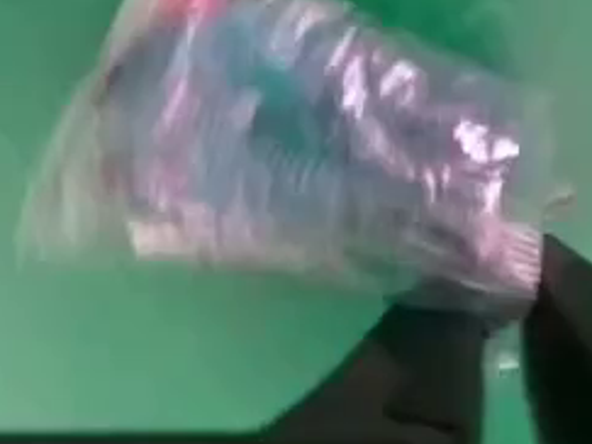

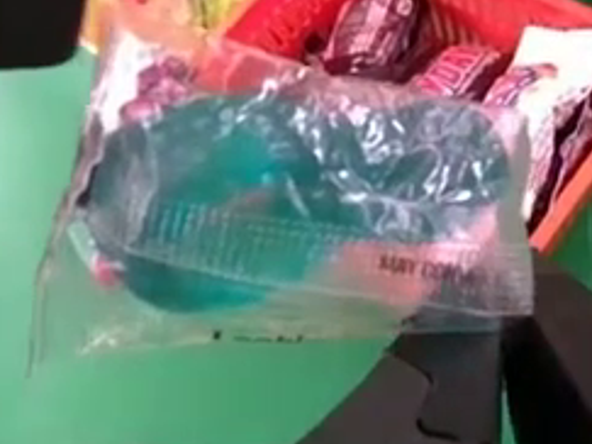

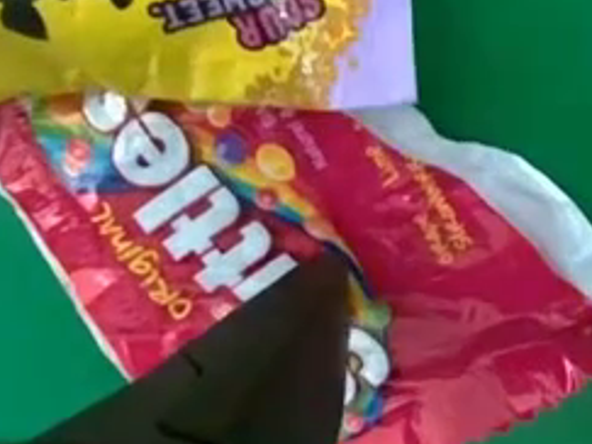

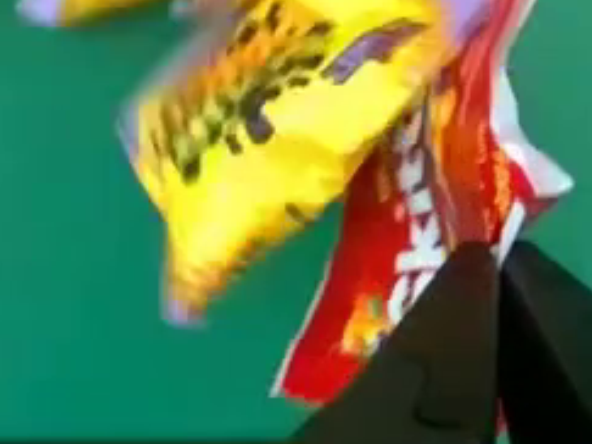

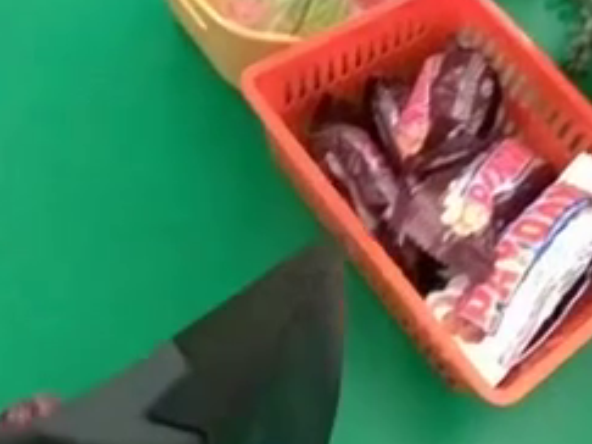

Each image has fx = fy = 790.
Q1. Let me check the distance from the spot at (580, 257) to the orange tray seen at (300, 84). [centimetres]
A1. approximately 12.9 cm

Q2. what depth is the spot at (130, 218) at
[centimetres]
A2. approximately 33.6 cm

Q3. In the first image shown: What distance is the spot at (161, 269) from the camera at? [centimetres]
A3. approximately 11.5 cm

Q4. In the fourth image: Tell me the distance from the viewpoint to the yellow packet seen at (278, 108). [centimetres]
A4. approximately 13.6 cm

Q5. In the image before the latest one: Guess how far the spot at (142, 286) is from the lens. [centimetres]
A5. approximately 20.1 cm

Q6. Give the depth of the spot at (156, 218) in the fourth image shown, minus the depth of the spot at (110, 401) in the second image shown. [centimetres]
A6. -12.9 cm

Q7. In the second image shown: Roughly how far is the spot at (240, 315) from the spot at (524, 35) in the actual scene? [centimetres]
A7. approximately 21.4 cm

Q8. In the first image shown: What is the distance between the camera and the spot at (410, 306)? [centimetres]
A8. approximately 8.3 cm

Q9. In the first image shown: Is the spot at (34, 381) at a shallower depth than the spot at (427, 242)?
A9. no

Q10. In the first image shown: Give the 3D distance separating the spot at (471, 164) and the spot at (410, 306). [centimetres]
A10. approximately 2.2 cm

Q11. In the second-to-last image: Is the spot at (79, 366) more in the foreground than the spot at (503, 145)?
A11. no

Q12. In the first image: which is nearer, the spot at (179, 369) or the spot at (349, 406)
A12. the spot at (349, 406)

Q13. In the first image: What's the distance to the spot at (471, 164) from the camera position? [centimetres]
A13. approximately 9.5 cm

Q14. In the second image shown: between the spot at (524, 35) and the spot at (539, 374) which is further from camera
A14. the spot at (524, 35)

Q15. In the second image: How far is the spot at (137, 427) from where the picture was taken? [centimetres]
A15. approximately 31.7 cm

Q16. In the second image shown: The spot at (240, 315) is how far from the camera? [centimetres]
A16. approximately 8.7 cm

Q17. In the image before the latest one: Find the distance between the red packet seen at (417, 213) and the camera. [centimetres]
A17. approximately 12.5 cm

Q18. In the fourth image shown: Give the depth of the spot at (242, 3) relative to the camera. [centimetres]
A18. approximately 16.3 cm

